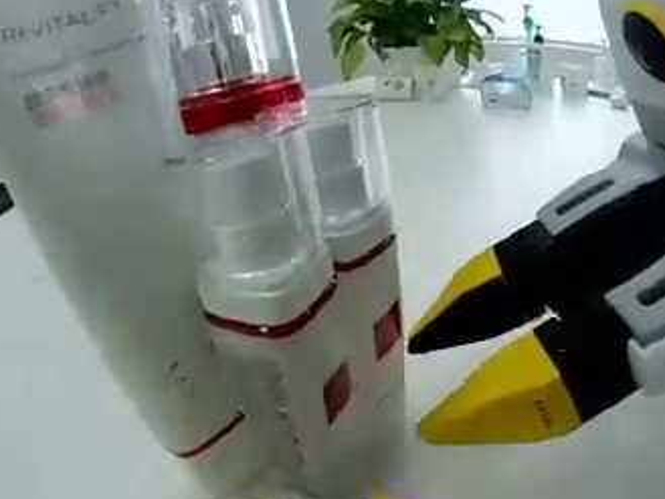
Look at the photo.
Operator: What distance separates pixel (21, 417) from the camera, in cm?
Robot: 18.0 cm.
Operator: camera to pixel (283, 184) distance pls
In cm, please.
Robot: 9.1 cm.
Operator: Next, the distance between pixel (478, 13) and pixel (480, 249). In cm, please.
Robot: 83.9 cm.
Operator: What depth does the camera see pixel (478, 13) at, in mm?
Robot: 849 mm.
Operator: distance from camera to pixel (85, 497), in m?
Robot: 0.134 m.
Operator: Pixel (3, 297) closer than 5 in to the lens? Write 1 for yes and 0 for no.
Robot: 0
